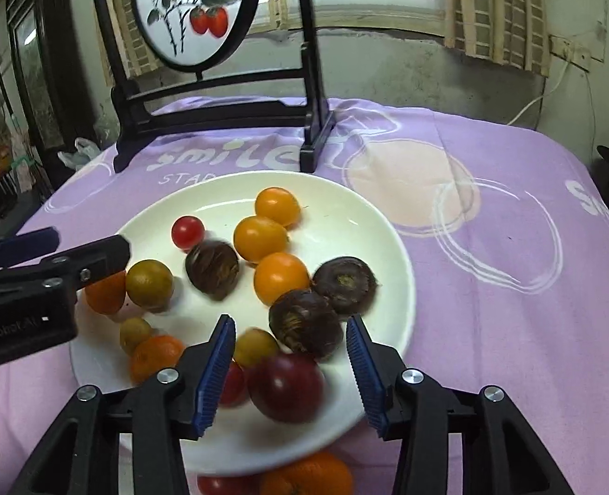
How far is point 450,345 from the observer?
0.166 metres

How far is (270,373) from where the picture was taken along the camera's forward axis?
12.6 centimetres

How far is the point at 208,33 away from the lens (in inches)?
10.93

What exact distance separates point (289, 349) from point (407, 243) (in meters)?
0.137

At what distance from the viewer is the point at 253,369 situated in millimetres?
131

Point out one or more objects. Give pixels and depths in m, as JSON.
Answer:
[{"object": "purple cloth", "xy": [499, 305], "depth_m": 0.175}]

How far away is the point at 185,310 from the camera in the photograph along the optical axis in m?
0.200

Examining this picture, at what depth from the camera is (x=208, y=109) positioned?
38.4cm

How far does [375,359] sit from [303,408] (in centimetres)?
5.8

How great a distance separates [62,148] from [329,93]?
1384 mm

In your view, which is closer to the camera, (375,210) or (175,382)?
(175,382)

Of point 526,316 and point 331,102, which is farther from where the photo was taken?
point 331,102

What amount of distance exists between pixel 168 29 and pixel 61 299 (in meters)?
0.439

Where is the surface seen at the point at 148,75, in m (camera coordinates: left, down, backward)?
(0.682, -0.772, -0.963)

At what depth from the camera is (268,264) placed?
0.590ft

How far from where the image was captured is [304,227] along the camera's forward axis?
0.808 ft

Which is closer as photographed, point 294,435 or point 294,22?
point 294,435

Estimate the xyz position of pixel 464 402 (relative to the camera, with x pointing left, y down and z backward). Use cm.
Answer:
(-5.0, 4.7, -6.9)
